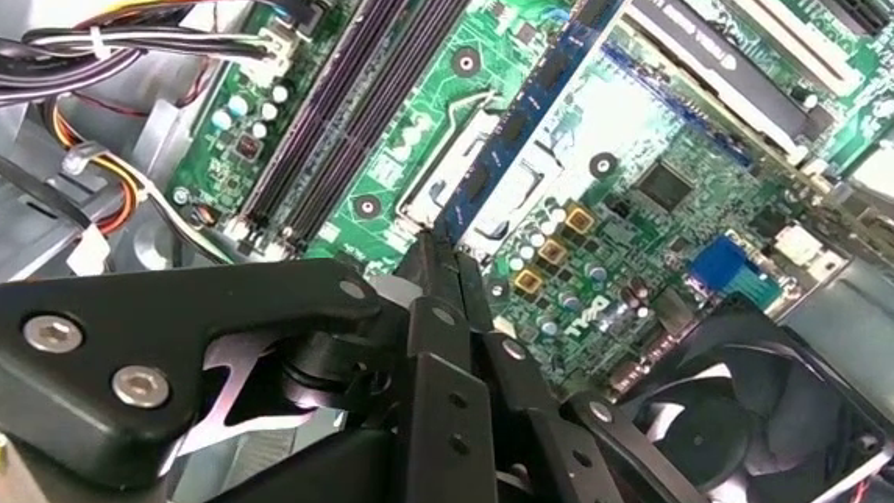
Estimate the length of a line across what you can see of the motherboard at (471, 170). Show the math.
Physical size ~ 30.3 cm
Opposite edges: (177, 170), (866, 170)
Size in pixels = 866 - 177 = 689 px
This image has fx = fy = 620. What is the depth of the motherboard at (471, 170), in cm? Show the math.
Depth = focal length * physical size / size in pixels = 620 * 30.3 / 689 = 27.3 cm
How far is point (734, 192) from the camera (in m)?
0.275
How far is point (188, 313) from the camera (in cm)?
8.8
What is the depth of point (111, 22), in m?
0.200
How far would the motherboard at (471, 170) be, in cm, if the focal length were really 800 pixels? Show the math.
Depth = focal length * physical size / size in pixels = 800 * 30.3 / 689 = 35.2 cm
